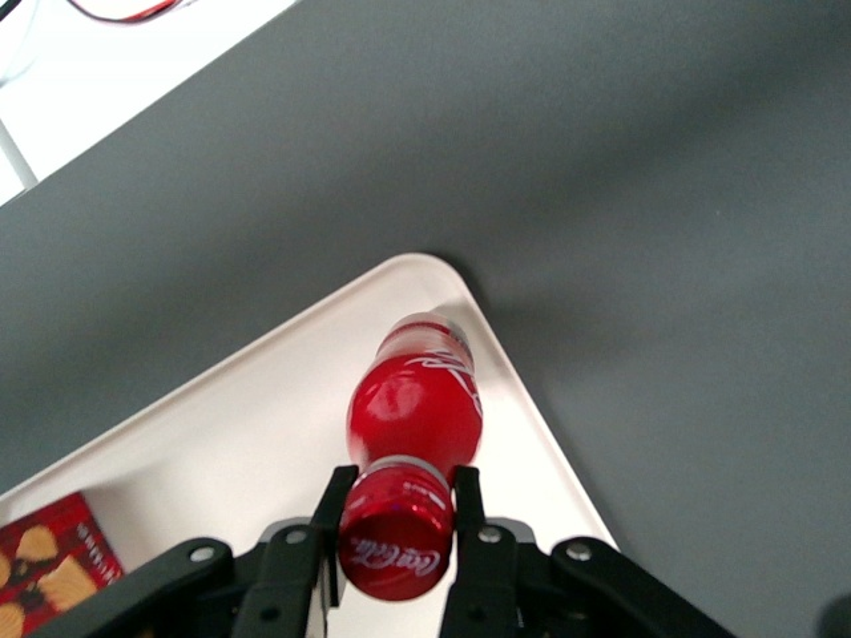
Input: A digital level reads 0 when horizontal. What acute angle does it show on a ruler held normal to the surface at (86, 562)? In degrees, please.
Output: 11°
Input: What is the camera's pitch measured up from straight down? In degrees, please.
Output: 6°
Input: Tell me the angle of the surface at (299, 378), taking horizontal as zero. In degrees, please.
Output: 1°
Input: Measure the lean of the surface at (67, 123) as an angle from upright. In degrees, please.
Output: 90°
